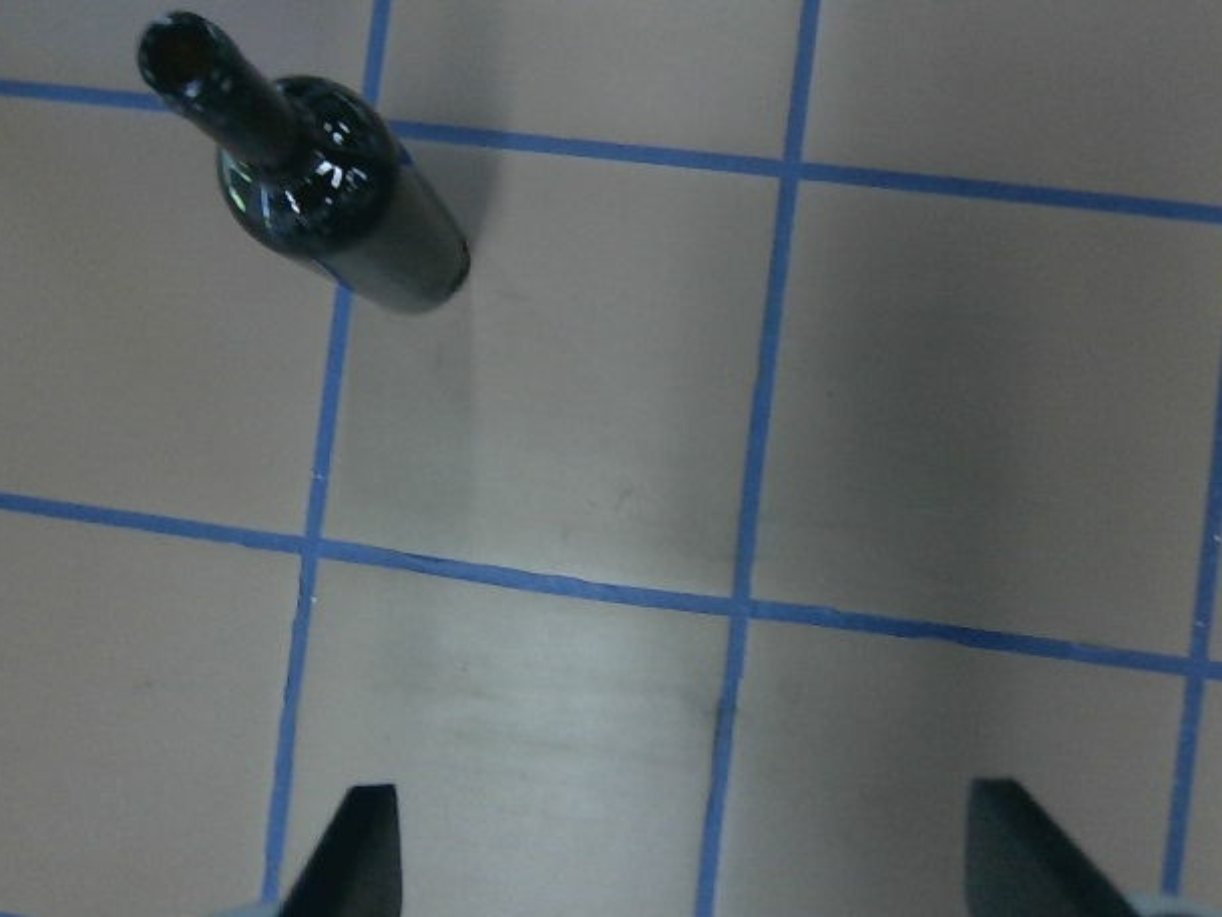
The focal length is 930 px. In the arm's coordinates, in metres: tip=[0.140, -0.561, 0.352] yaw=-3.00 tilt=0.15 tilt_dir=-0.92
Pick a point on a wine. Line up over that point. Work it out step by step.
Wine: pixel (320, 184)
Spot straight below the gripper: (676, 592)
Offset right in the image ≈ -0.132 m
Offset up in the image ≈ 0.171 m
Image right, in the arm's axes = (cos(yaw), sin(yaw)) = (cos(-3.00), sin(-3.00)) = (-0.990, -0.141)
Image up, in the arm's axes = (-sin(yaw), cos(yaw)) = (0.141, -0.990)
Move = offset right × image right + offset up × image up = -0.132 × (-0.990, -0.141) + 0.171 × (0.141, -0.990) = (0.155, -0.151) m
Target = tip + move = (0.140, -0.561) + (0.155, -0.151) = (0.295, -0.712) m
Distance to move = √(0.155² + (-0.151)²) = 0.216 m
Already lined up (within 0.02 m)? 0.216 ≥ 0.02, so no
